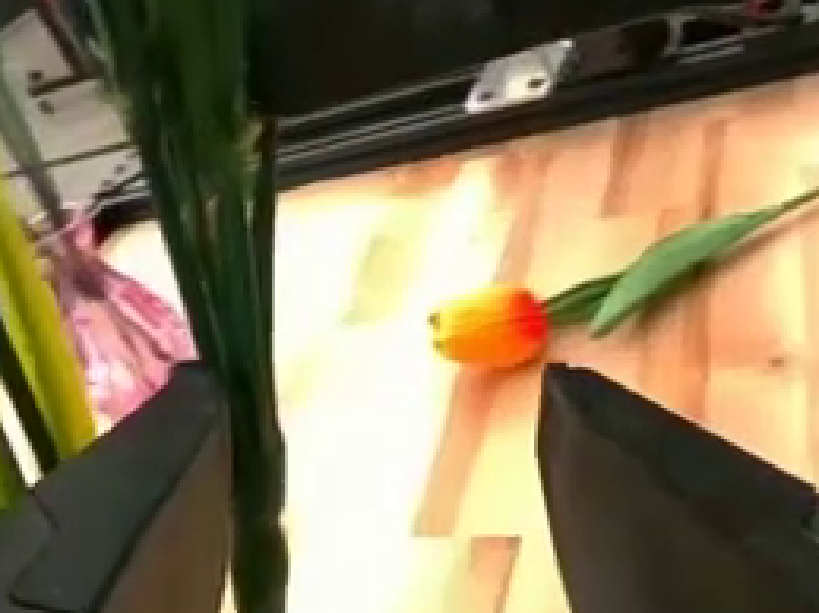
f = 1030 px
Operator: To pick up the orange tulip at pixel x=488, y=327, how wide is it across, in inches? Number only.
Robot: 1.3
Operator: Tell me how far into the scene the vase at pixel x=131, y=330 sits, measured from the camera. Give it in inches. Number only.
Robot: 18.5
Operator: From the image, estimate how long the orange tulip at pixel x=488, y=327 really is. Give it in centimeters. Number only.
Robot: 4.5
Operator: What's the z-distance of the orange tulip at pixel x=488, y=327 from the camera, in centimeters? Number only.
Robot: 39.9
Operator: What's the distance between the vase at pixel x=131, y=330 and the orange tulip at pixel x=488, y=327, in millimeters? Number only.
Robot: 166
